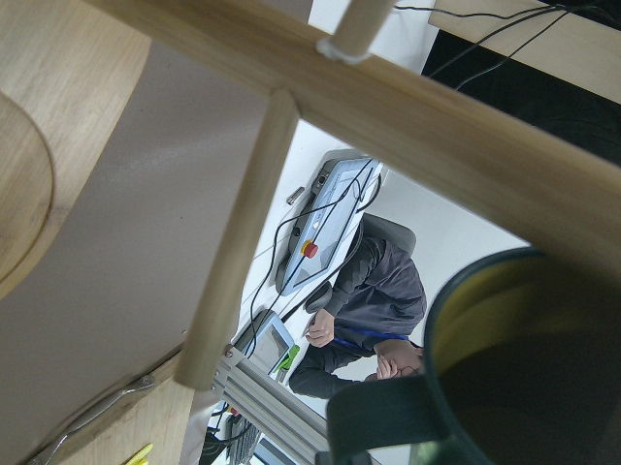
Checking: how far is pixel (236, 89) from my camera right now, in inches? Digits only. 12.2
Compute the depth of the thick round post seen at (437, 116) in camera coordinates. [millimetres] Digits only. 106
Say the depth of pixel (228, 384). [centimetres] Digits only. 54.7
